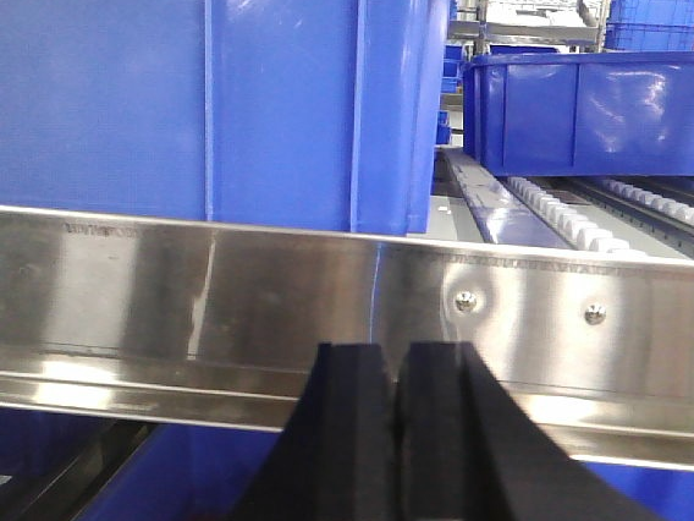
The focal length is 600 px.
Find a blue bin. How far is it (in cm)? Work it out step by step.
Pixel: (677, 114)
Edge pixels: (623, 53), (623, 174)
Apparent span = 174 - 53 = 121 px
Real span ~ 17.3 cm
Distance from the camera = focal length * real span / apparent span = 600 * 17.3 / 121 = 85.8 cm
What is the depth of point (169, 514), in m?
0.81
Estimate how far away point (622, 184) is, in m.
0.87
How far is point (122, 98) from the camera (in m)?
0.28
